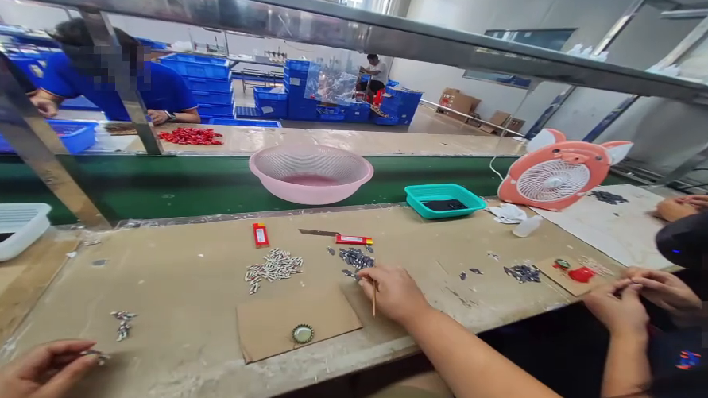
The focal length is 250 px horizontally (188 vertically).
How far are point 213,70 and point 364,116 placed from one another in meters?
2.235

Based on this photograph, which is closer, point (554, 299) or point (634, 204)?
point (554, 299)

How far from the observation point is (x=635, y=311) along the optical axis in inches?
17.70

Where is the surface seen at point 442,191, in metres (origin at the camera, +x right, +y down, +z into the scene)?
(0.261, -0.028, 0.754)

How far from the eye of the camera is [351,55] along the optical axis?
13.374ft

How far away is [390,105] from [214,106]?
2.903 metres

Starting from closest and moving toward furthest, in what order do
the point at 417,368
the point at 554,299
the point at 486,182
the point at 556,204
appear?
the point at 417,368, the point at 554,299, the point at 556,204, the point at 486,182

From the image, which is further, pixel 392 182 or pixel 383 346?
pixel 392 182

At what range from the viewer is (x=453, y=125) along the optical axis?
5275mm

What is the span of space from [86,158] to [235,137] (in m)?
0.472

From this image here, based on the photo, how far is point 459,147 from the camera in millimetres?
1373

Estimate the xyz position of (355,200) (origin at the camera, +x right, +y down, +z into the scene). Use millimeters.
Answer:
(4, 7, 731)

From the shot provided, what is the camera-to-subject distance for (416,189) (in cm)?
73.4

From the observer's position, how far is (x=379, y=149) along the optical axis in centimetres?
114.1

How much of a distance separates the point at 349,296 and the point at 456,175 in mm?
817

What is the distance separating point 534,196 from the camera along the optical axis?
2.725 feet

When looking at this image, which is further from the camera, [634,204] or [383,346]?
[634,204]

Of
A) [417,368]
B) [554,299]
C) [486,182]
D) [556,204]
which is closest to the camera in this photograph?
[417,368]

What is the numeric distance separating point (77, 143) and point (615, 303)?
1.456m

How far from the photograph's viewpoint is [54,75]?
816 mm

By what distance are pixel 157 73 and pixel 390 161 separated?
1.080 m

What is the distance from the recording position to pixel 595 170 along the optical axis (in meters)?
0.756

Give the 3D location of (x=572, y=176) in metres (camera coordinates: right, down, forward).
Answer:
(0.656, -0.088, 0.780)
